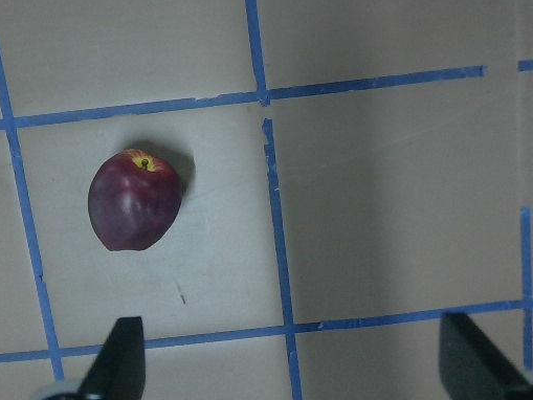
[request] How wide does the hand have to open to take the maroon apple at 135,195? Roughly is fine.
[reply] 76 mm
[request] How far back from the lens is the maroon apple at 135,195? Roughly is fine.
[reply] 397 mm
